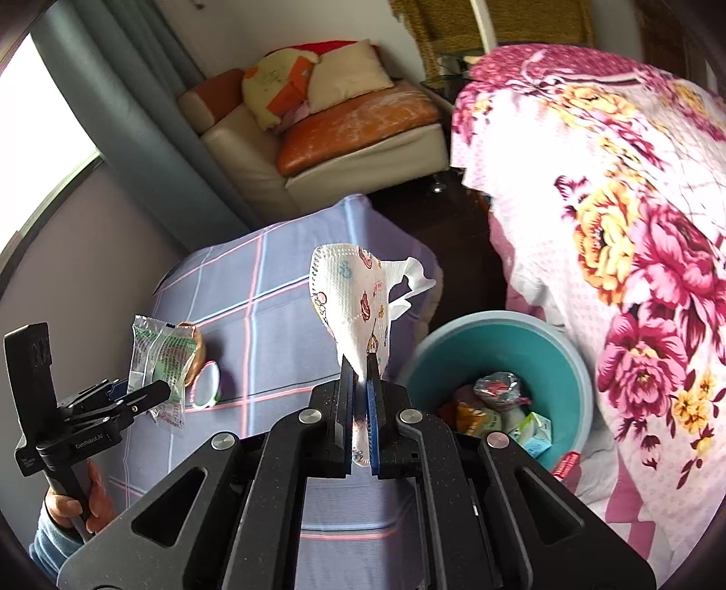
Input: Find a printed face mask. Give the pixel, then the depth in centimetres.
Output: <354, 309>, 11.3 cm
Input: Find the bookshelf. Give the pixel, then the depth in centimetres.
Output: Bookshelf not found
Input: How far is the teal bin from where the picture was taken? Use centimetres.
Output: 25.5
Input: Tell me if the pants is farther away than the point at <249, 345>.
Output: No pants visible
